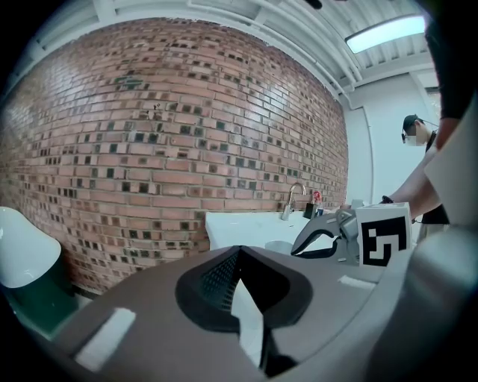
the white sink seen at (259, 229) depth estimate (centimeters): 54
